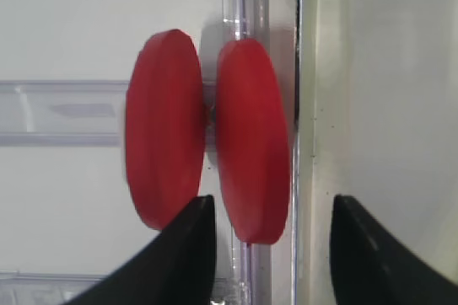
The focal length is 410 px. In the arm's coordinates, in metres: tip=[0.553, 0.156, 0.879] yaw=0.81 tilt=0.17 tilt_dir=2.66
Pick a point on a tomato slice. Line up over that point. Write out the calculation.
Tomato slice: pixel (251, 143)
Where the gripper would land: (275, 191)
Offset right in the picture ≈ -0.008 m
Offset up in the picture ≈ 0.014 m
Picture right, in the arm's axes = (cos(yaw), sin(yaw)) = (cos(0.81), sin(0.81)) = (0.689, 0.724)
Picture up, in the arm's axes = (-sin(yaw), cos(yaw)) = (-0.724, 0.689)
Move = offset right × picture right + offset up × picture up = -0.008 × (0.689, 0.724) + 0.014 × (-0.724, 0.689) = (-0.016, 0.004) m
Goal = tip + move = (0.553, 0.156) + (-0.016, 0.004) = (0.537, 0.160) m
Distance to move = √((-0.016)² + 0.004²) = 0.016 m
Lined up before the move (within 0.02 m)? 0.016 < 0.02, so yes
